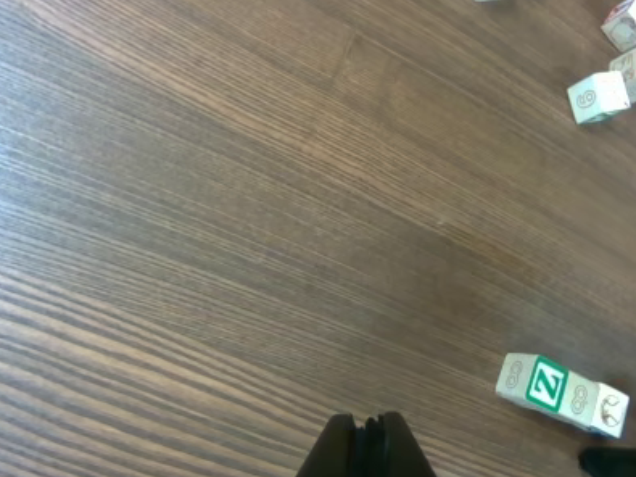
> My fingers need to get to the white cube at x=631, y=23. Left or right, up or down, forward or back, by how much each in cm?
Head 21 centimeters right, 6 centimeters up and 39 centimeters forward.
